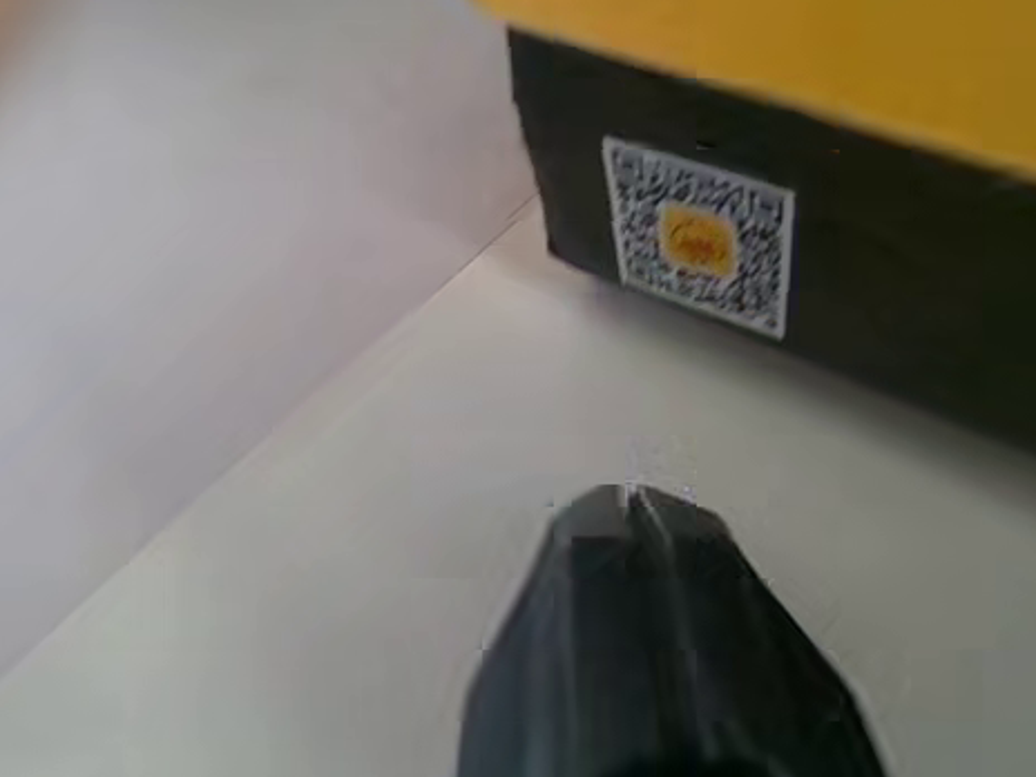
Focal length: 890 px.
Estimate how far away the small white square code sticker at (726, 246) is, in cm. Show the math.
Real size ~ 2.5 cm
Endpoints: (611, 210), (790, 266)
Size in the image = sqrt((790 - 611)**2 + (266 - 210)**2) = 188 px
Depth = focal length * real size / size in the image = 890 * 2.5 / 188 = 11.8 cm
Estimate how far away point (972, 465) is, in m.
0.112
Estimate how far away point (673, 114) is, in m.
0.099
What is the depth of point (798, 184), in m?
0.097
